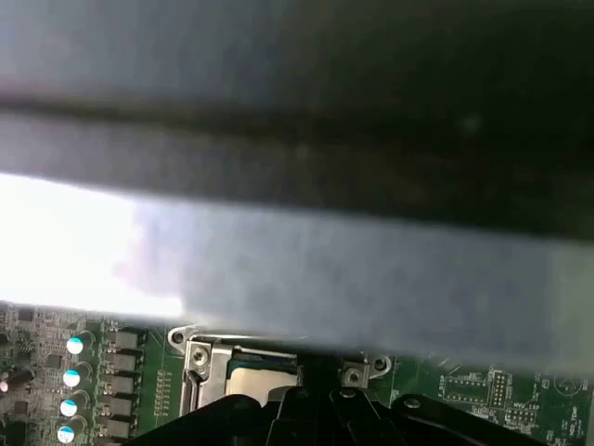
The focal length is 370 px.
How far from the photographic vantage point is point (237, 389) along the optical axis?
6.46 inches

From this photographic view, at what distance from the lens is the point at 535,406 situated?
0.549ft

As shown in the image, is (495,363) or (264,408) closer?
(264,408)

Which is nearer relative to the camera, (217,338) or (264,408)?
(264,408)

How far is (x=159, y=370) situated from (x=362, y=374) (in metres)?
0.096

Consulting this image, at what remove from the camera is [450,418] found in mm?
102

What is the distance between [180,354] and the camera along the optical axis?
0.173 meters

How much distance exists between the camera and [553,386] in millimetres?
167

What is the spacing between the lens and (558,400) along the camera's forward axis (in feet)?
0.548

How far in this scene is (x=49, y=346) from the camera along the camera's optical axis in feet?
0.579

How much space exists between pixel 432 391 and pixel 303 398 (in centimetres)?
8.7

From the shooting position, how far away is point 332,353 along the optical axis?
6.72 inches

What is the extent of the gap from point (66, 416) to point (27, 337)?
4.3 cm

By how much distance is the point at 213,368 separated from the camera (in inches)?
6.55

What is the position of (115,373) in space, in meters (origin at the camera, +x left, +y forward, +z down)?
(0.086, 0.172, 0.069)

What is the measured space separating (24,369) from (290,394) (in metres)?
0.146

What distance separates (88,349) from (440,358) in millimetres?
167

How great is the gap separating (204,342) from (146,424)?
2.04 inches

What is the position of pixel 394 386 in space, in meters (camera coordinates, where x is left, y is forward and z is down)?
(-0.046, 0.171, 0.074)

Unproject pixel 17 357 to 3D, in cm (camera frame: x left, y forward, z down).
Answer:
(13.6, 17.7, 6.3)
